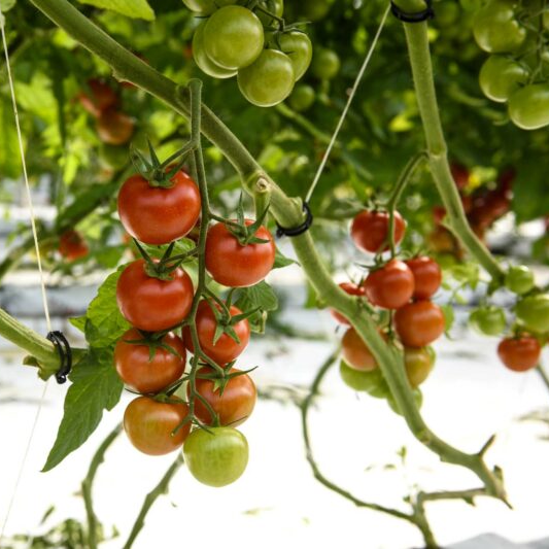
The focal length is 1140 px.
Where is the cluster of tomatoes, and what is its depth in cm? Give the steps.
Location: (173, 333)
Opposite edges: (173, 169), (201, 481)
Apparent span = sqrt((201 - 173)**2 + (481 - 169)**2) = 313 px
Real span ~ 15.2 cm
Depth = focal length * real span / apparent span = 1140 * 15.2 / 313 = 55.4 cm
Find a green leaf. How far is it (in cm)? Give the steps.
Location: (86, 403)
Opposite edges: (49, 470), (110, 349)
Apparent span = sqrt((110 - 49)**2 + (470 - 349)**2) = 136 px
Real span ~ 7.1 cm
Depth = focal length * real span / apparent span = 1140 * 7.1 / 136 = 59.5 cm
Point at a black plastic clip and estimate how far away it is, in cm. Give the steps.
Location: (63, 354)
Opposite edges: (58, 330), (66, 380)
Apparent span = sqrt((66 - 58)**2 + (380 - 330)**2) = 51 px
Real span ~ 2.7 cm
Depth = focal length * real span / apparent span = 1140 * 2.7 / 51 = 60.4 cm
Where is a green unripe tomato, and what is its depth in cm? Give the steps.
Location: (233, 37)
Opposite edges: (233, 69), (234, 6)
Apparent span = sqrt((234 - 233)**2 + (69 - 6)**2) = 63 px
Real span ~ 3.1 cm
Depth = focal length * real span / apparent span = 1140 * 3.1 / 63 = 56.1 cm
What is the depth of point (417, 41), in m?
0.735
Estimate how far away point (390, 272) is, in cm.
77.1
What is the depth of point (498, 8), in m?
0.766
